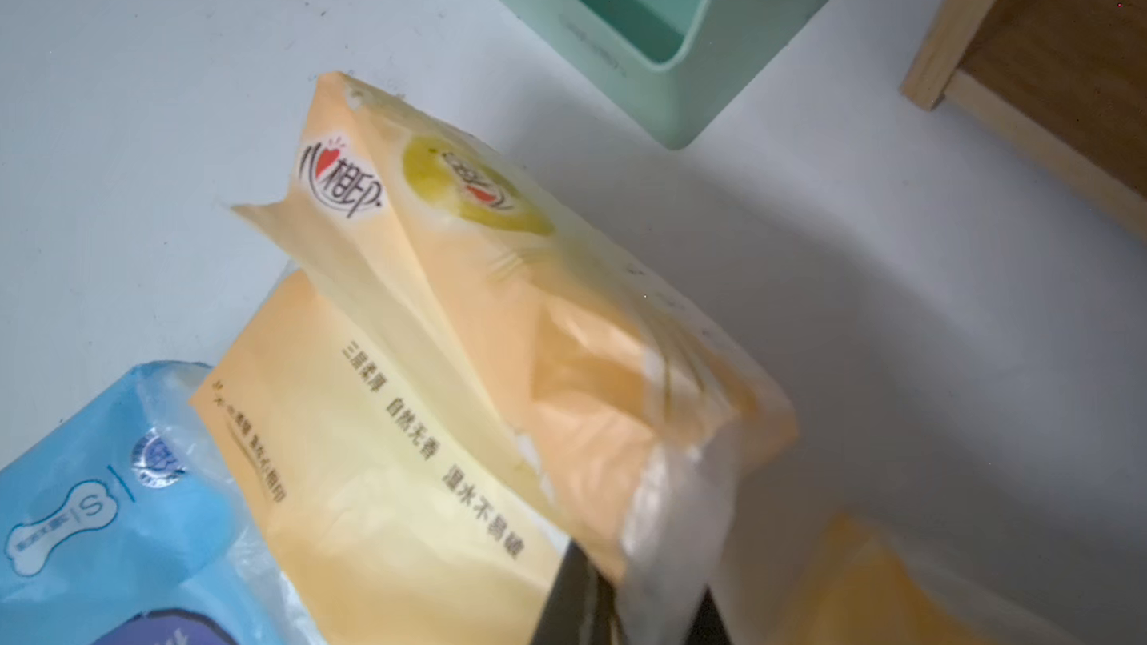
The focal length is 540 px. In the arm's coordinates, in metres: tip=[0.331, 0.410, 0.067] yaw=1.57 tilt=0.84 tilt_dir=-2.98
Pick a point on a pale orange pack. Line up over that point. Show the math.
Pale orange pack: pixel (479, 303)
Going straight down, the gripper lands at: (654, 526)
Offset right in the image ~ -0.018 m
Offset up in the image ~ 0.037 m
Image right, in the arm's axes = (cos(yaw), sin(yaw)) = (cos(1.57), sin(1.57)) = (0.001, 1.000)
Image up, in the arm's axes = (-sin(yaw), cos(yaw)) = (-1.000, 0.001)
Move = offset right * image right + offset up * image up = -0.018 * (0.001, 1.000) + 0.037 * (-1.000, 0.001) = (-0.037, -0.018) m
Target = tip + move = (0.331, 0.410) + (-0.037, -0.018) = (0.294, 0.392) m
Distance to move = sqrt((-0.037)**2 + (-0.018)**2) = 0.041 m
Lined up already (within 0.02 m)? 0.041 >= 0.02, so no
